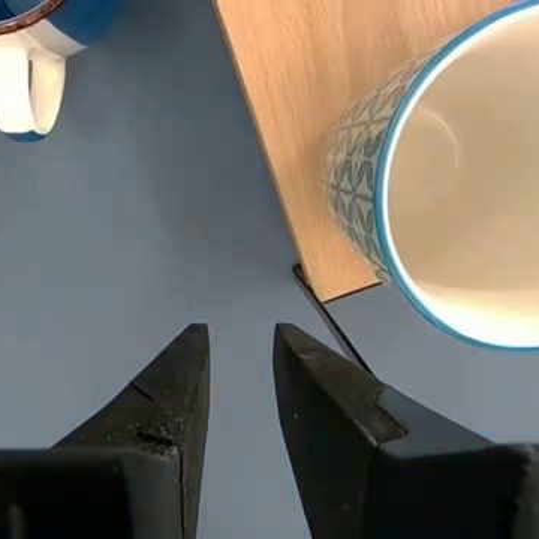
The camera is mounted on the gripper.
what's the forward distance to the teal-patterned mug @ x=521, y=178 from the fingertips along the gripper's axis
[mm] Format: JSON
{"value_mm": 80}
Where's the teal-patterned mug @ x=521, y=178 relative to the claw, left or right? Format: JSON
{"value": "right"}
